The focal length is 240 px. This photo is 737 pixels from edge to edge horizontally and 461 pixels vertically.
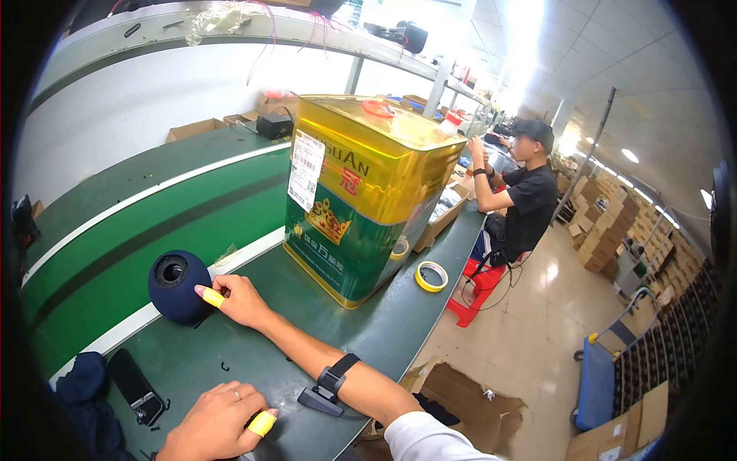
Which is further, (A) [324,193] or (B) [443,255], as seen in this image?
(B) [443,255]

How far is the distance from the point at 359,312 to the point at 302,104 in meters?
0.409

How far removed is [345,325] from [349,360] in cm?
12.1

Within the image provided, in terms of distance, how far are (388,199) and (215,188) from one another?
597 millimetres

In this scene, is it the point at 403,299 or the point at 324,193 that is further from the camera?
the point at 403,299

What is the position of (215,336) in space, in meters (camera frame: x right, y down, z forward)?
(-0.285, 0.209, 0.323)

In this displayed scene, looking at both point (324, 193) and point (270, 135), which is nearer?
point (324, 193)

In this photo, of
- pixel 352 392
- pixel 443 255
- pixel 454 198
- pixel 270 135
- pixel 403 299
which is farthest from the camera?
pixel 270 135

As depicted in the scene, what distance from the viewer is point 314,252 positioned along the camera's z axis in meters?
0.434

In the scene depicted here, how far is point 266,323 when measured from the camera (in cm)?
32.8

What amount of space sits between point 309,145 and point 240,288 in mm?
266

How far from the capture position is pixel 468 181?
1236 millimetres

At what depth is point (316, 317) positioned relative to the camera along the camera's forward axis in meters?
0.438

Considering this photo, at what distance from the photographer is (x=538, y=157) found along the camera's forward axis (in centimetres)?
90.6

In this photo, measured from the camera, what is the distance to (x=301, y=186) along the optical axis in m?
0.388

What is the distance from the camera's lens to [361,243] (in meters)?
0.353

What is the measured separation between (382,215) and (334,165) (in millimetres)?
98

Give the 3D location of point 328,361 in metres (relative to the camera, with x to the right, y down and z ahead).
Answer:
(-0.065, 0.209, 0.304)

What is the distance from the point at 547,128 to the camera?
34.42 inches

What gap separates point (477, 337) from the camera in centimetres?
135.4

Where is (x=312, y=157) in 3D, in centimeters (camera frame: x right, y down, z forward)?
(-9.2, -9.9, 34.9)

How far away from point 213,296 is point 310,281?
221 millimetres

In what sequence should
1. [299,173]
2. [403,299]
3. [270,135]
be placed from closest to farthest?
[299,173]
[403,299]
[270,135]
